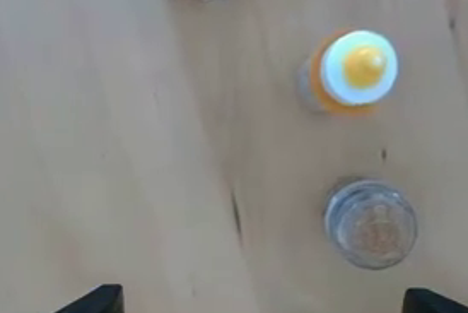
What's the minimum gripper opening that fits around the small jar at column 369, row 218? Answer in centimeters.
4.7 cm.
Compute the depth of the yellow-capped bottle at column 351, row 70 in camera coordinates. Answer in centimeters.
20.4 cm.
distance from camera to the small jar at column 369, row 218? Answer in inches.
10.0 in.
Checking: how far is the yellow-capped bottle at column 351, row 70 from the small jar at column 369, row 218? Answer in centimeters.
7.7 cm.
